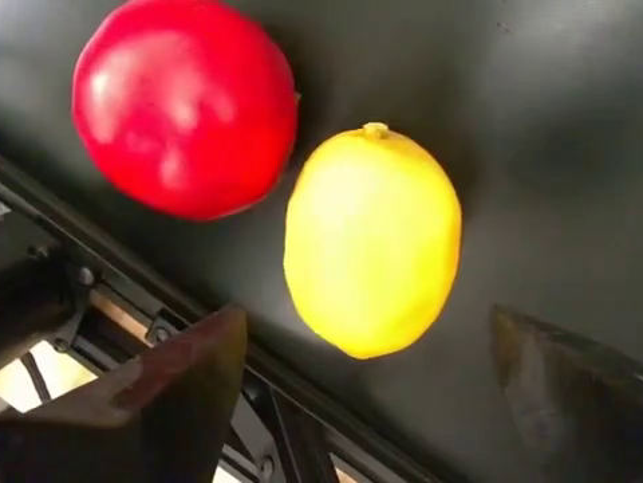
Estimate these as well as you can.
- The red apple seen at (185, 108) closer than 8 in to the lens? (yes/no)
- yes
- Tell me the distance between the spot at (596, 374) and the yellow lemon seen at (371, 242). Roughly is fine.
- 3 in
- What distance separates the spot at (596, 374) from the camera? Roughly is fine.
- 3 in
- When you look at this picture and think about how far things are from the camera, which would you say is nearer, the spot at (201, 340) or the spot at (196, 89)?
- the spot at (201, 340)
